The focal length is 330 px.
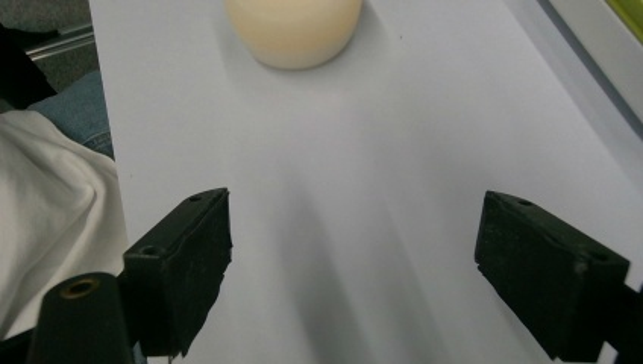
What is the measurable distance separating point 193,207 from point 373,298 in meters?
0.086

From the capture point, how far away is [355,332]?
0.131 m

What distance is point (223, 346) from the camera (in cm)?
13.3

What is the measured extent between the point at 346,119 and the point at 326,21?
4.4 centimetres

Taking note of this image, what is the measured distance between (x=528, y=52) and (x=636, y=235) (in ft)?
0.318

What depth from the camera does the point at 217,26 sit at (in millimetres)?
187

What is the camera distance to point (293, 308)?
13.6cm

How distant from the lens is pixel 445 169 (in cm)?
15.0

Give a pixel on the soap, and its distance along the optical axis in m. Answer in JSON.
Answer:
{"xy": [293, 29], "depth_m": 0.143}

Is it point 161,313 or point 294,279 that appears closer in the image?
point 161,313

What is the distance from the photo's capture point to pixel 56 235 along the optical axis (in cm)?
23.0

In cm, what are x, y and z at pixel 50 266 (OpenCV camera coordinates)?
(-18.5, 5.8, 22.3)

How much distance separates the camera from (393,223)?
144 millimetres

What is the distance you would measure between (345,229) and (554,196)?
9.2cm

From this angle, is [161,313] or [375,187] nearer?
[161,313]

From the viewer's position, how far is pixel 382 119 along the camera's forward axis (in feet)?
0.527

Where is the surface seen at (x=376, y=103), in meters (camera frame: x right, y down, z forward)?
(0.028, -0.039, 0.163)

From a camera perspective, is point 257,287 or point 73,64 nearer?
point 257,287
